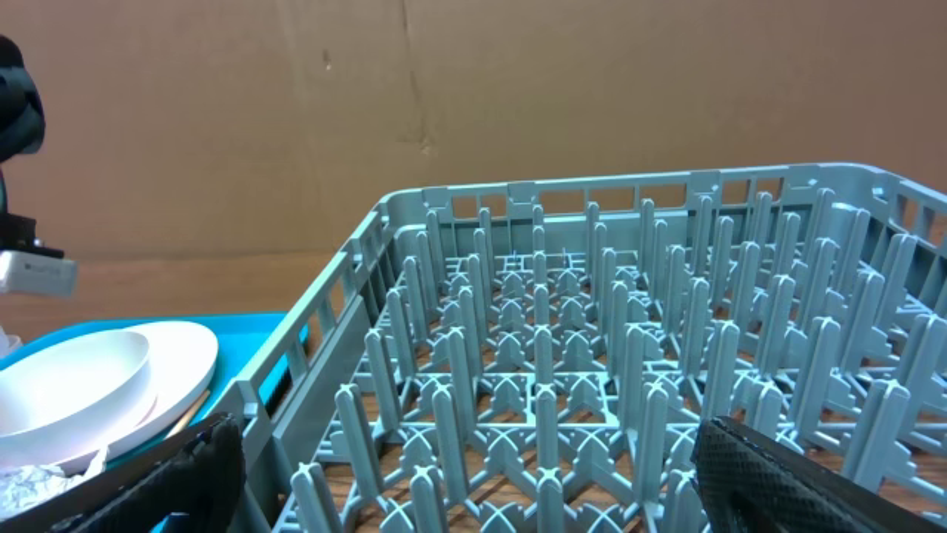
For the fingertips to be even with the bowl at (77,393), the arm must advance 9.4 in.
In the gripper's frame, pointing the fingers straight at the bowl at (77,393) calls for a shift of 12.8 in left and 7.4 in down.
